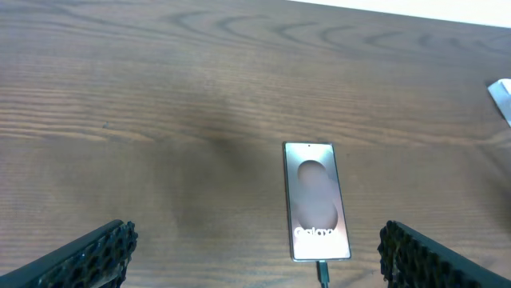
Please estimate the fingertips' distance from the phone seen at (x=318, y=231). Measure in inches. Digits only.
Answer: 10.4
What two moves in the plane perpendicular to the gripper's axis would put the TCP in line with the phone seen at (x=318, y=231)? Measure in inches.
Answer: right 3.1 and down 6.9
